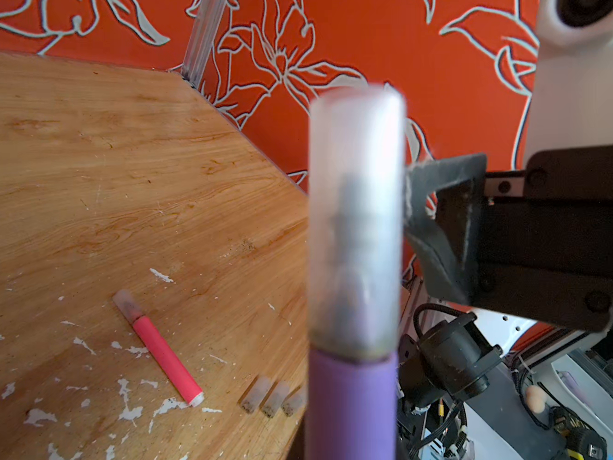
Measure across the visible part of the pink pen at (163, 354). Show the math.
Physical size ≈ 13.4 cm
Opposite edges: (117, 292), (199, 404)
Size in pixels = √((199 - 117)² + (404 - 292)²) = 139 px
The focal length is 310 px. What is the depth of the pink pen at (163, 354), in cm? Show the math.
Depth = focal length × physical size / size in pixels = 310 × 13.4 / 139 = 29.9 cm
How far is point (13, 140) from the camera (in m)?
0.369
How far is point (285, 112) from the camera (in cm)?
73.2
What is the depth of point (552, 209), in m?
0.134
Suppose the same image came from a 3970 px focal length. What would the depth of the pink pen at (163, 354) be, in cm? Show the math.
Depth = focal length × physical size / size in pixels = 3970 × 13.4 / 139 = 382.7 cm
